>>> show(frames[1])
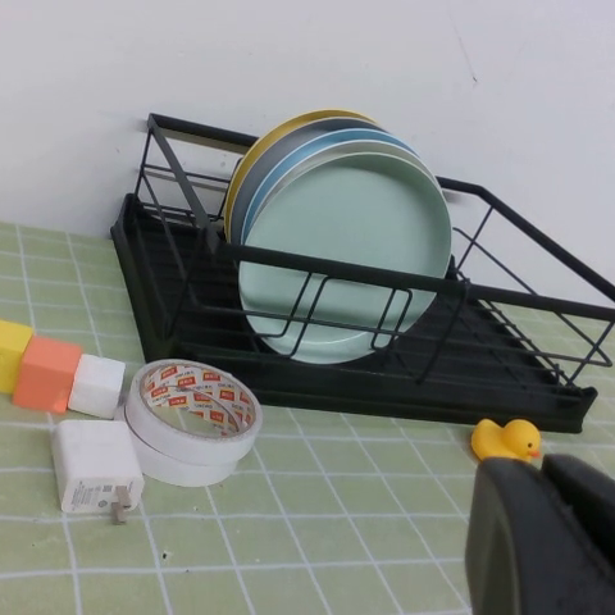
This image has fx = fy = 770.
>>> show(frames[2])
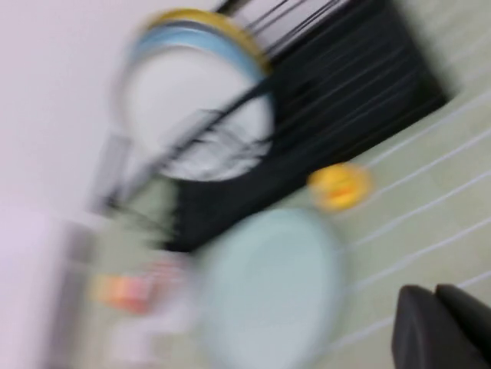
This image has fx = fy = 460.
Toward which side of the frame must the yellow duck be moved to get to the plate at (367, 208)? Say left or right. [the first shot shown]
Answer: left
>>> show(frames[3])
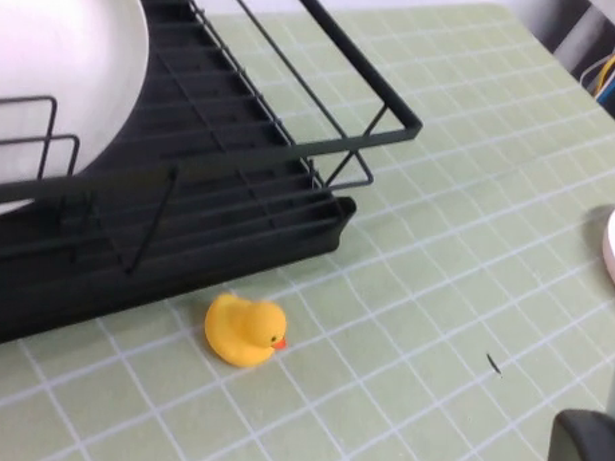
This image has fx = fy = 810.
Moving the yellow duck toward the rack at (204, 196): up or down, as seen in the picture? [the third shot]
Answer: up
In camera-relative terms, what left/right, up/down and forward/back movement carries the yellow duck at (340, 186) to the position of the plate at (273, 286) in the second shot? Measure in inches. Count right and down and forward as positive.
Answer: -2.3, 4.0, 1.7
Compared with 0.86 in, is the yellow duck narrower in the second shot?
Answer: Nope.
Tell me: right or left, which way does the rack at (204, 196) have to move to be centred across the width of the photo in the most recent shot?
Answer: right
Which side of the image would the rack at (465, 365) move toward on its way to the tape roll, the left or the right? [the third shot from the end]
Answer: left
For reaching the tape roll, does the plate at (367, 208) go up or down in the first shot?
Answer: down
